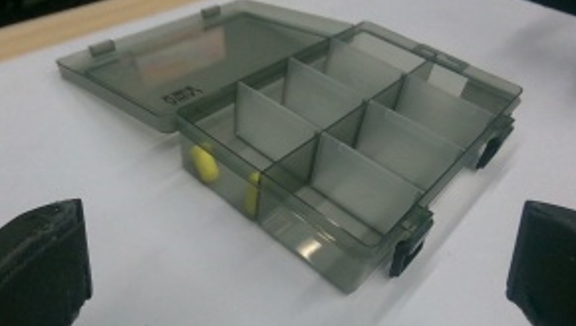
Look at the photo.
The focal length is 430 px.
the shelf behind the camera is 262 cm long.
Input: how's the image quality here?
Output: a bit soft and low-res
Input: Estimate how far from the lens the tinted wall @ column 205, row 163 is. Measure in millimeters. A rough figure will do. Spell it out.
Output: Two hundred forty-five millimetres.
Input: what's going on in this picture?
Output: an open, see-through grey organizer box with divided compartments sits on a white surface, with a bit of yellow visible inside and two dark gripper fingers at the edges.
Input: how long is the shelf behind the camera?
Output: 262 cm
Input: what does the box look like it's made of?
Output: it looks like it's made of smoky translucent plastic.
